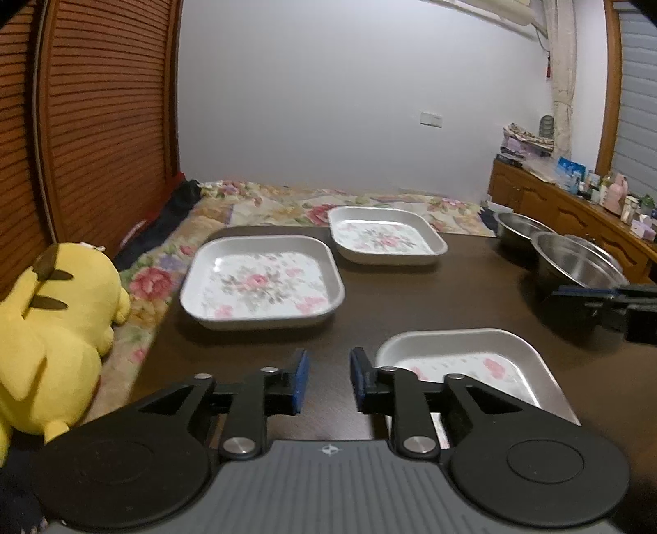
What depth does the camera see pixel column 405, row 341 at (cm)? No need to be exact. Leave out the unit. 23
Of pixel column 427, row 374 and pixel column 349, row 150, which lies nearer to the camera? pixel column 427, row 374
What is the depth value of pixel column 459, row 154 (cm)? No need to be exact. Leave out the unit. 207
